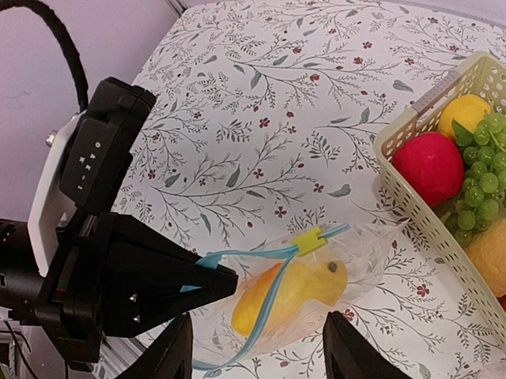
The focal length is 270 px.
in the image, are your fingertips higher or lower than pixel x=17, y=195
In the image, the fingertips appear lower than pixel x=17, y=195.
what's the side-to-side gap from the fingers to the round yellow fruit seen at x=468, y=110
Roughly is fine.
That's 23 centimeters right.
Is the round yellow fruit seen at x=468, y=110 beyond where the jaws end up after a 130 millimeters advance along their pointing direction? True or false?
True.
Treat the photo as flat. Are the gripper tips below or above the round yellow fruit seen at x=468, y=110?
In the photo, the gripper tips are below the round yellow fruit seen at x=468, y=110.
